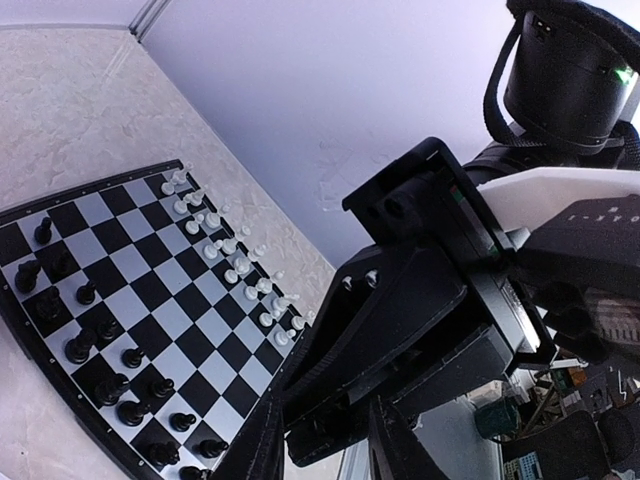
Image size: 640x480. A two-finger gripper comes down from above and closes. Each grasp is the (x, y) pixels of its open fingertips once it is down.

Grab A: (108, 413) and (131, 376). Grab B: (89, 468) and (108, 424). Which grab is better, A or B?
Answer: A

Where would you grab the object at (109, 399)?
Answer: [[107, 358], [145, 438]]

